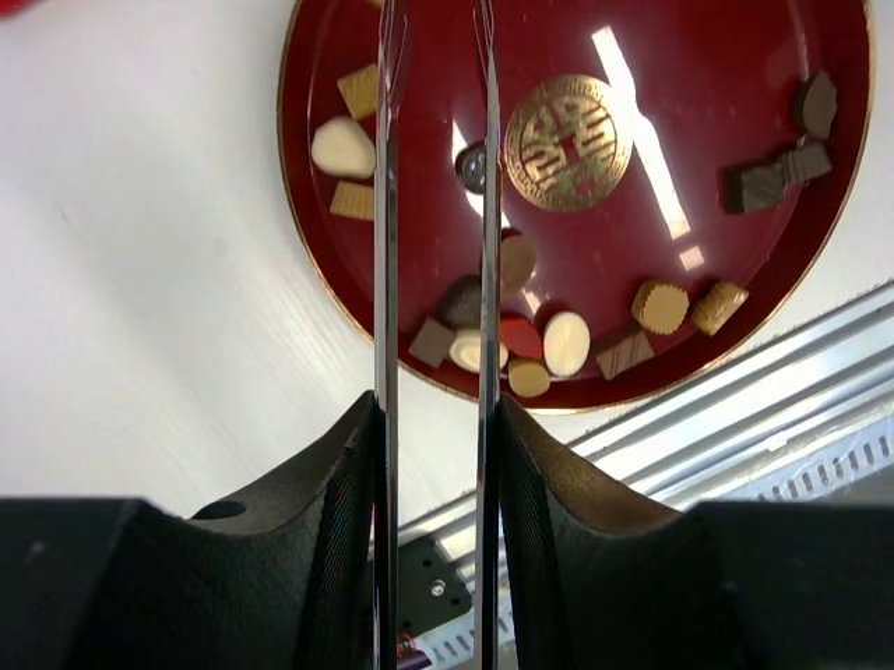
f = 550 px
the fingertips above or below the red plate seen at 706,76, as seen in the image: below
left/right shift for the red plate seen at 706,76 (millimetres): right: 142
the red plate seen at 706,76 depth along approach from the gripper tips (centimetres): 20.9
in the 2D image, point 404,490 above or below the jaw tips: below
